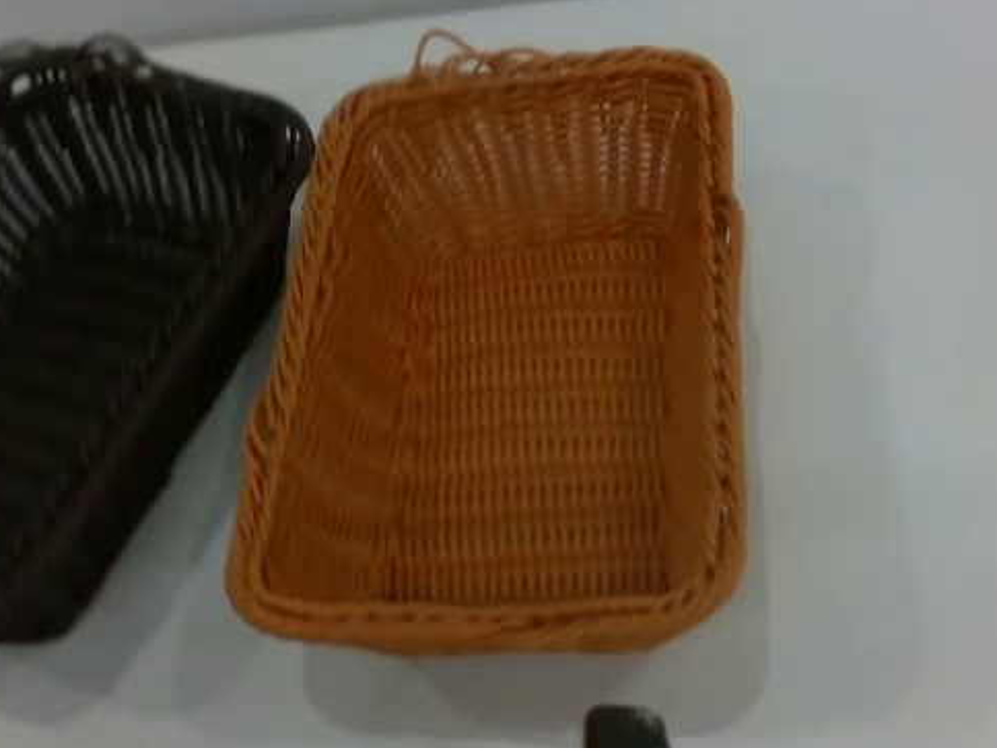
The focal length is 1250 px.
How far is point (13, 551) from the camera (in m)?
0.51
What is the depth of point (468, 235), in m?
0.66
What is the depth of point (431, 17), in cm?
80.2
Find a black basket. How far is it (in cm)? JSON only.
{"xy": [62, 275], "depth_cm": 71.7}
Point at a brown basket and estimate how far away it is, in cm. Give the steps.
Location: (493, 446)
Edge pixels: (281, 332), (737, 366)
Span in pixels = √((737 − 281)² + (366 − 332)²) = 457 px
Real span ≈ 19.9 cm
Depth = focal length × real span / span in pixels = 1250 × 19.9 / 457 = 54.4 cm
